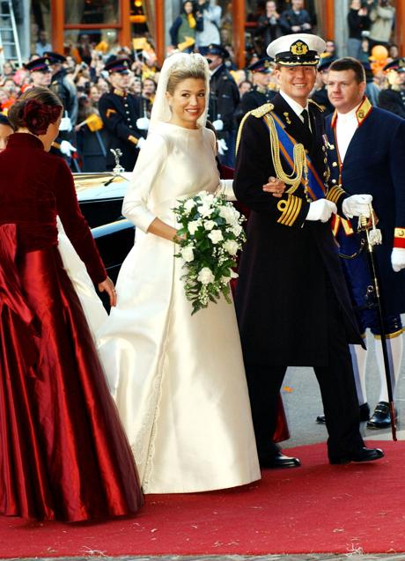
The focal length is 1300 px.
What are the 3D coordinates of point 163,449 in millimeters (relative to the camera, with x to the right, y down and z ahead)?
(-162, 699, 5367)

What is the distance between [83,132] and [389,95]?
14.5 ft

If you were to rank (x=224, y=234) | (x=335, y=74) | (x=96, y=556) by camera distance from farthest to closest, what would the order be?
(x=335, y=74), (x=224, y=234), (x=96, y=556)

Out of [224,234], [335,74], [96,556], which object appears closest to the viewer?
[96,556]

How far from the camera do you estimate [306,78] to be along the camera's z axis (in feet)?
18.7

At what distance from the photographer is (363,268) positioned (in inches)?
264

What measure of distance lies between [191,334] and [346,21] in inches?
840

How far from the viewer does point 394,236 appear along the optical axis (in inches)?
255

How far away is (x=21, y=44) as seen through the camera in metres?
23.0

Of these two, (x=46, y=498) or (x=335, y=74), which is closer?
(x=46, y=498)

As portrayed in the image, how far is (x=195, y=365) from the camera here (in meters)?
5.36

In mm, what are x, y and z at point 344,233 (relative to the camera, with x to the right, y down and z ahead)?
(735, -241, 6707)

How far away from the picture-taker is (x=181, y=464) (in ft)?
17.5

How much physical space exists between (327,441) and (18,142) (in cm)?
206

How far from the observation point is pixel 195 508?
16.6 feet

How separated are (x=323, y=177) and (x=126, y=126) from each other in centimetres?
1055

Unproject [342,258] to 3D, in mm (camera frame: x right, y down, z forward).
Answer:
(726, -114, 6746)

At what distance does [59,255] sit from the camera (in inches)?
200

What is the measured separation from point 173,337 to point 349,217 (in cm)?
127

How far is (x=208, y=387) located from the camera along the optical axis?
535cm

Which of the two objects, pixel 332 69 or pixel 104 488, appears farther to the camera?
pixel 332 69

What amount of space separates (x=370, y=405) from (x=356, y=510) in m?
2.38

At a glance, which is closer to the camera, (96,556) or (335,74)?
(96,556)
